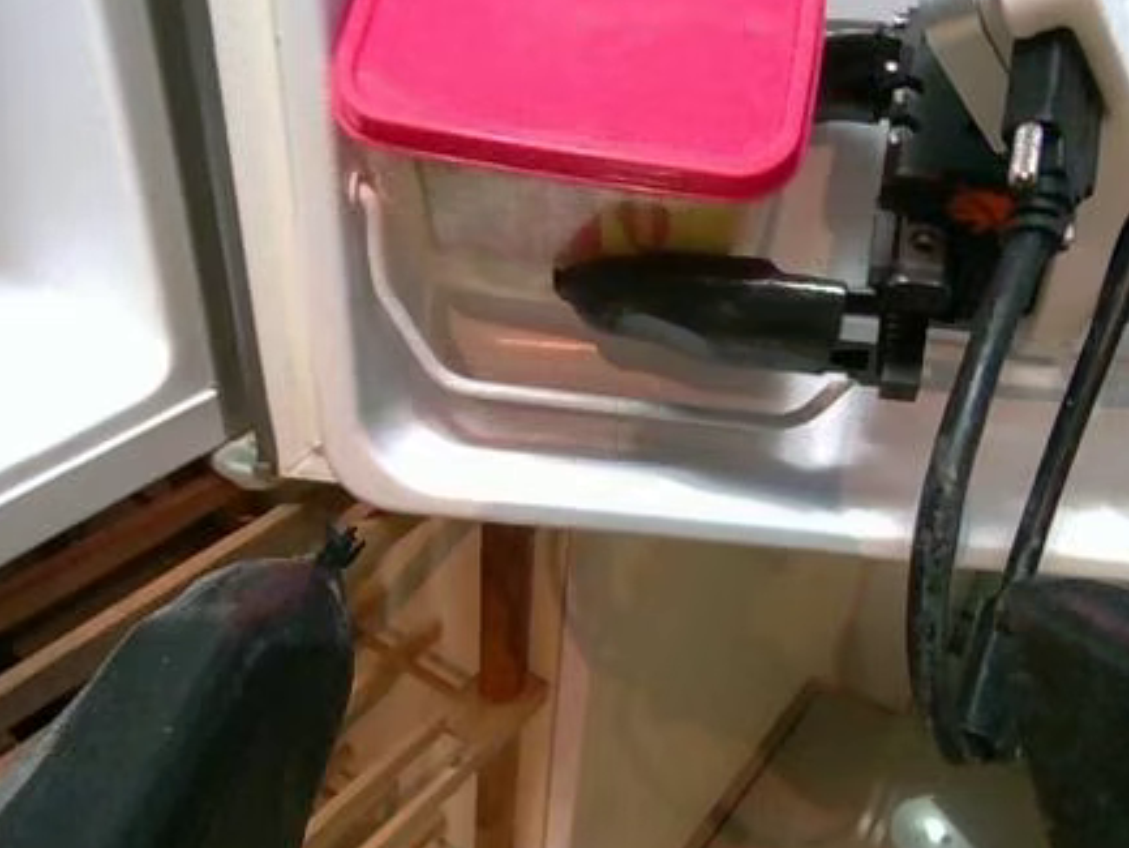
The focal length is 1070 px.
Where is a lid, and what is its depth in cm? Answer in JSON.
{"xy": [585, 43], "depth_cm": 21.9}
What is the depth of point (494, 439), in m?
0.290
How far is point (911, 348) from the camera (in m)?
0.235
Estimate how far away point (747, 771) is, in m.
1.005
